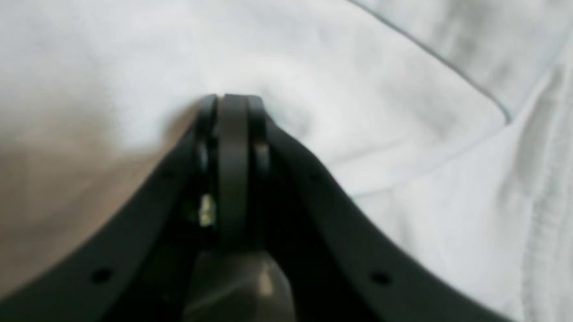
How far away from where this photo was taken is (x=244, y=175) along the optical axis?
9.0 cm

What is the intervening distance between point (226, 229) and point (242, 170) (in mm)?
16

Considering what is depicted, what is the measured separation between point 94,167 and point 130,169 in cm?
1.1

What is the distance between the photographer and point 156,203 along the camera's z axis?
0.07 meters

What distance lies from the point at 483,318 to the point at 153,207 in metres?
0.06

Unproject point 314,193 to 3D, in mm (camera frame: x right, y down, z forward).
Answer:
(6, 7, 80)

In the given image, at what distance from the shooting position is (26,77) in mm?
103

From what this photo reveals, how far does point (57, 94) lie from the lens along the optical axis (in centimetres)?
10.6

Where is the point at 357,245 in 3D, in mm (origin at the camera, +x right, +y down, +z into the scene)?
(13, 15, 67)

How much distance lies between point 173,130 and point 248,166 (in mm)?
37

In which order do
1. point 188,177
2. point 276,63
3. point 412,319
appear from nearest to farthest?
point 412,319 < point 188,177 < point 276,63

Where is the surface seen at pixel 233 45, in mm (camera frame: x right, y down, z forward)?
(-18, -39, 117)

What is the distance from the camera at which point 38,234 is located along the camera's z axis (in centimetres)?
10.5

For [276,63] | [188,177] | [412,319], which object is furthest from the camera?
[276,63]

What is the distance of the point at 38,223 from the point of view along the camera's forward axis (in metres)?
0.10

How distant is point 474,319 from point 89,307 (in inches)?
2.18

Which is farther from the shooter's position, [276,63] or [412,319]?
[276,63]

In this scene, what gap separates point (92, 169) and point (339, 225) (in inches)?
3.21

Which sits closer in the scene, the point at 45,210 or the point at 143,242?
the point at 143,242

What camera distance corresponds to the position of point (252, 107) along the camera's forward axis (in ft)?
0.34

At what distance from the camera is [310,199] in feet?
0.26

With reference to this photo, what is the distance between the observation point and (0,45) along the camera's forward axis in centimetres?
10.1

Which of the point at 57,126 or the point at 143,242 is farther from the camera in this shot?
the point at 57,126
